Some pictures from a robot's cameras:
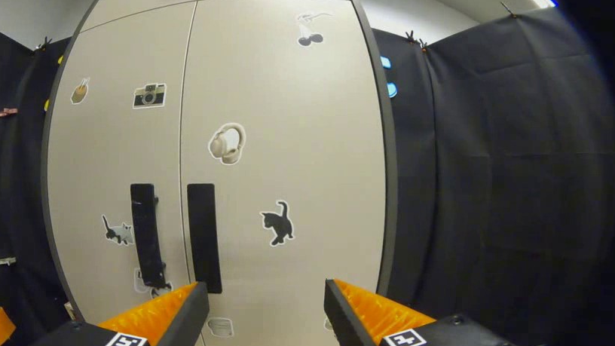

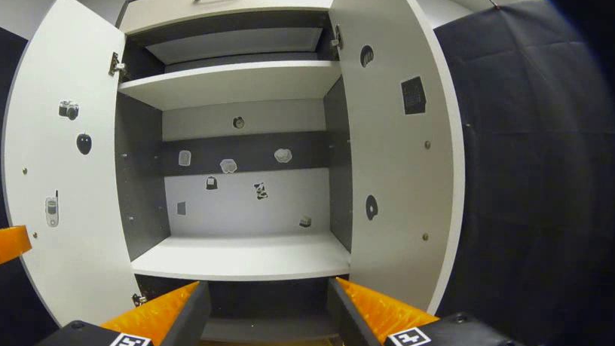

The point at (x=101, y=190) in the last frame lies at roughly 33 cm from the camera.
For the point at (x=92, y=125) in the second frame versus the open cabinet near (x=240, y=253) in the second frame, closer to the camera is the point at (x=92, y=125) in the second frame.
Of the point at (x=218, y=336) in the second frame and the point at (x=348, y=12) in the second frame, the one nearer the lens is the point at (x=348, y=12) in the second frame.
